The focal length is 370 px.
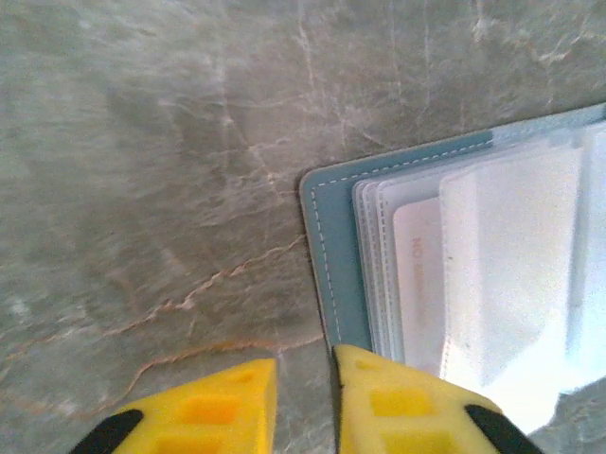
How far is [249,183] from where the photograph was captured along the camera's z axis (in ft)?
0.308

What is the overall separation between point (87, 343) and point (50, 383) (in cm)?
1.4

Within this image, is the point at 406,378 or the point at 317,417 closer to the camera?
the point at 406,378

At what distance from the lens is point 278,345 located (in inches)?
4.24

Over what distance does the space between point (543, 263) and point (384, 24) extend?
0.289 ft

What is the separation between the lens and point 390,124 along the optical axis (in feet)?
0.330

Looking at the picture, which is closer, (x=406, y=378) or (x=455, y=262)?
(x=406, y=378)

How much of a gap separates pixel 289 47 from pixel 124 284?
0.070 m

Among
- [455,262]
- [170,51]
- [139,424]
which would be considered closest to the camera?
[139,424]

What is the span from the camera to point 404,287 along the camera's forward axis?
0.110 metres

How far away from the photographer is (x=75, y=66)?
3.05 inches

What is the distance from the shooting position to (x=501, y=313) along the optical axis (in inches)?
4.60

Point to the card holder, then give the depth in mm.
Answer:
(331,246), 104 mm

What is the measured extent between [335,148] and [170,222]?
46mm

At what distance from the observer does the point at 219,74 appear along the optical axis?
0.281 ft

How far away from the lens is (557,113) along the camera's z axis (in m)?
0.115

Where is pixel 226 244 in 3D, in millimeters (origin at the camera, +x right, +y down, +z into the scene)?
(-18, 4, 96)

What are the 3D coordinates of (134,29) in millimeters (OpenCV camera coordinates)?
(-35, -42, 79)
